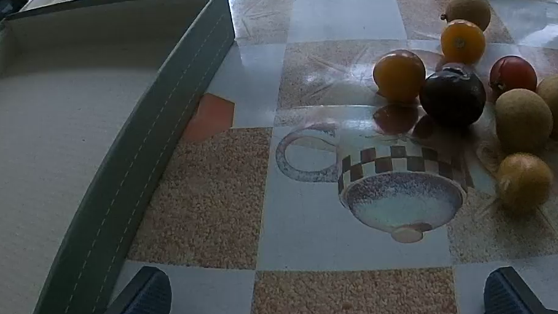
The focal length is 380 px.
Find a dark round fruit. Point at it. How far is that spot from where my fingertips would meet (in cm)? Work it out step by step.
Where the fingertips would meet: at (325, 260), depth: about 13.1 cm
Dark round fruit: at (451, 95), depth: about 14.6 cm
Ahead = object depth - fingertip depth = 14.6 - 13.1 = 1.5 cm
Right of the fingertips: about 5.1 cm
Down from the fingertips: about -6.2 cm
Total distance = sqrt(ahead^2 + right^2 + down^2) = sqrt(1.5^2 + 5.1^2 + (-6.2)^2) = 8.2 cm
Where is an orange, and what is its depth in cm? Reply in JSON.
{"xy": [461, 40], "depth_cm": 17.4}
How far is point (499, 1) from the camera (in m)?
0.23
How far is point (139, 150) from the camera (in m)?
0.13
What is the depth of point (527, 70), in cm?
15.3
